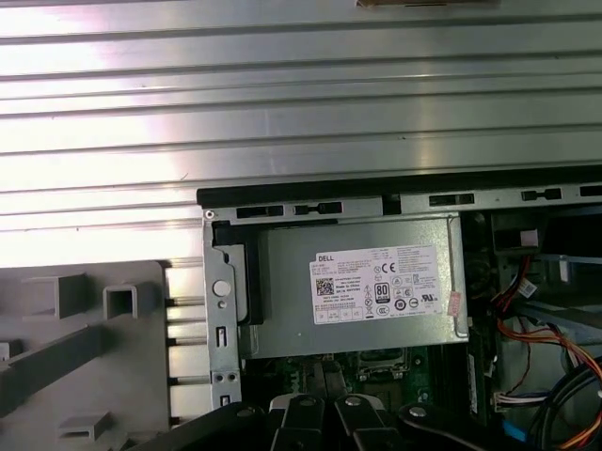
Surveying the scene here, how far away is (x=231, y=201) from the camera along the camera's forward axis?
213 mm

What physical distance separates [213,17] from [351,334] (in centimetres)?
35.3

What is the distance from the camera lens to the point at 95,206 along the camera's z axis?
378 mm

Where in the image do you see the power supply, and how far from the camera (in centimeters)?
(357,290), 22.4 centimeters

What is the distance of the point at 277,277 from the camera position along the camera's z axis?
222 millimetres

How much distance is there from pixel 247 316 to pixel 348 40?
31.9 centimetres

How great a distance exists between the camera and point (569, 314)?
0.978 feet

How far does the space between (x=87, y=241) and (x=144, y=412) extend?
0.592 feet

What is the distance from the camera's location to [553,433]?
0.362m

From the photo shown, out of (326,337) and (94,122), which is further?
(94,122)

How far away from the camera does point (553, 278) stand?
1.231 ft

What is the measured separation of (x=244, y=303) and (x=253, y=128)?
0.754ft

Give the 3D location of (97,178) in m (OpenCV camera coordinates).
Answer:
(-0.210, -0.054, 0.379)

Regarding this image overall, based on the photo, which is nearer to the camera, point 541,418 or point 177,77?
point 541,418

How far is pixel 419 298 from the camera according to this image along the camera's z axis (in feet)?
0.737

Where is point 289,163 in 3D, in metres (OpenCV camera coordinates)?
(-0.013, -0.069, 0.385)

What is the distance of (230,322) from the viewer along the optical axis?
20.6 cm
